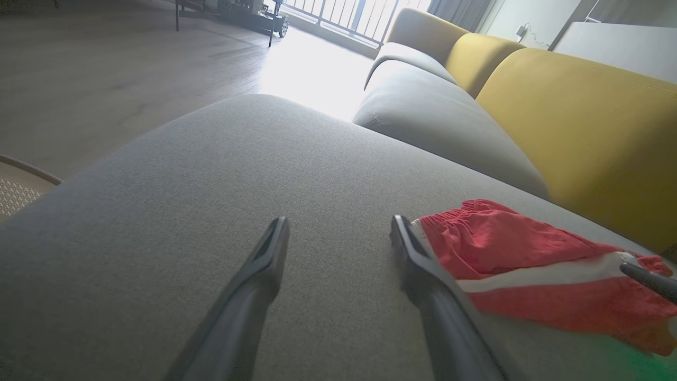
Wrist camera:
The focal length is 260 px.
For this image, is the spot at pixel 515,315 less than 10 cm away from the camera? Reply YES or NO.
NO.
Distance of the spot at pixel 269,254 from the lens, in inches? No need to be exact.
Roughly 3 in.
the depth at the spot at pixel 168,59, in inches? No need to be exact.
Roughly 54 in.
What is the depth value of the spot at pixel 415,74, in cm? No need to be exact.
Roughly 117 cm.
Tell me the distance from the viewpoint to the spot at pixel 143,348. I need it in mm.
Roughly 143 mm.
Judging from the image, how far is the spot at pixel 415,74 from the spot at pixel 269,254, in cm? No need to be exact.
Roughly 125 cm.
